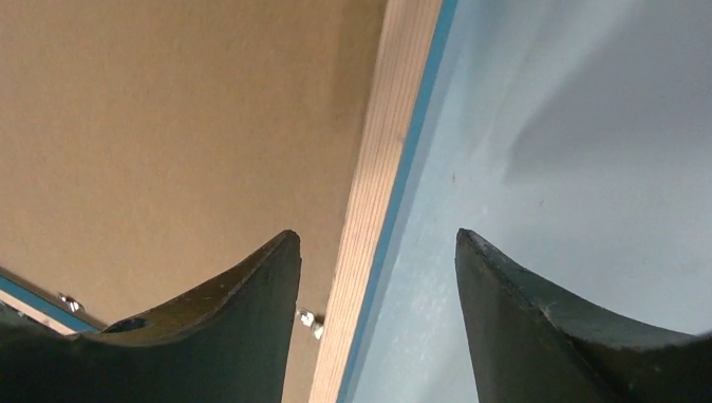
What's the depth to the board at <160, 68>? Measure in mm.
182 mm
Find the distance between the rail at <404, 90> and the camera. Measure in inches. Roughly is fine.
5 in
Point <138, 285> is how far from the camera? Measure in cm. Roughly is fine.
28 cm
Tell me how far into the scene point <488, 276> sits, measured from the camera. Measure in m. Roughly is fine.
0.10 m
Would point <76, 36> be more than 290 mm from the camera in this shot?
No
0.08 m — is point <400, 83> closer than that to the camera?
No
